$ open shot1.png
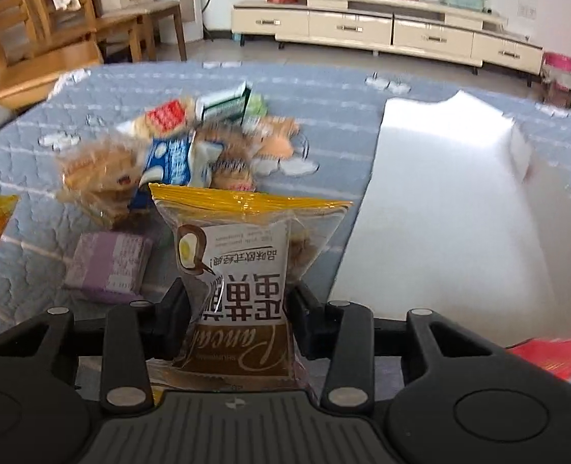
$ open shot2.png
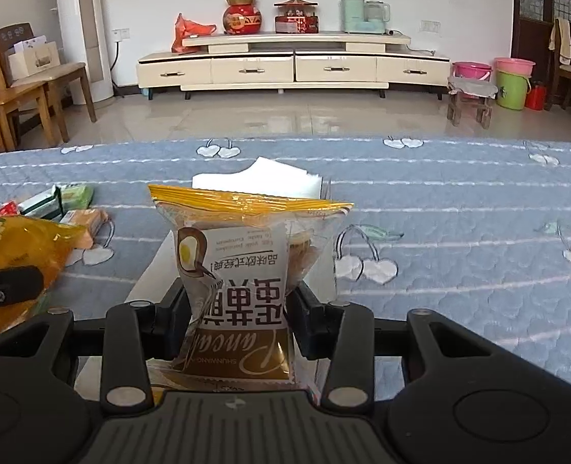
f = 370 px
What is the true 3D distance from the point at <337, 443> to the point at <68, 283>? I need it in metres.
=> Approximately 0.323 metres.
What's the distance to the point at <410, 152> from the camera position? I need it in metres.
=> Approximately 0.496 metres.
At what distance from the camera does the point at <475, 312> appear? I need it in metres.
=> Approximately 0.264 metres.
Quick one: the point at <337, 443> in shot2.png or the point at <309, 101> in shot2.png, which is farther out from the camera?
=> The point at <309, 101> in shot2.png.
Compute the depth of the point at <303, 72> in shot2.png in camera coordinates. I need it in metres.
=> Approximately 2.242 metres.
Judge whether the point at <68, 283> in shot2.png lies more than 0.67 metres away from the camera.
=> Nope.
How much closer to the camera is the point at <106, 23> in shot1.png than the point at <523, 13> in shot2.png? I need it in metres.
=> 0.535 metres.
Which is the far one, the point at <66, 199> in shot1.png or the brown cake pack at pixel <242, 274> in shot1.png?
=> The point at <66, 199> in shot1.png.
